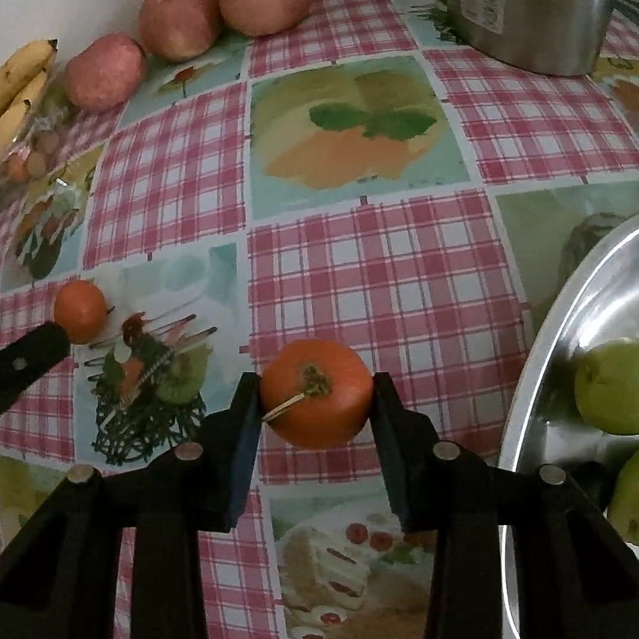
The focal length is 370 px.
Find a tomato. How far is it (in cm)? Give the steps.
Position in the image: (325, 370)
Endpoints: (260, 394), (371, 394)
Size in the image = 371 - 260 = 111 px
Physical size ≈ 3.3 cm
Distance from the camera = focal length × physical size / size in the image = 370 × 3.3 / 111 = 11.0 cm
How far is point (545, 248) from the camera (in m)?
0.144
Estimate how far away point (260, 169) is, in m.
0.192
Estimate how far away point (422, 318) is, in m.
0.149
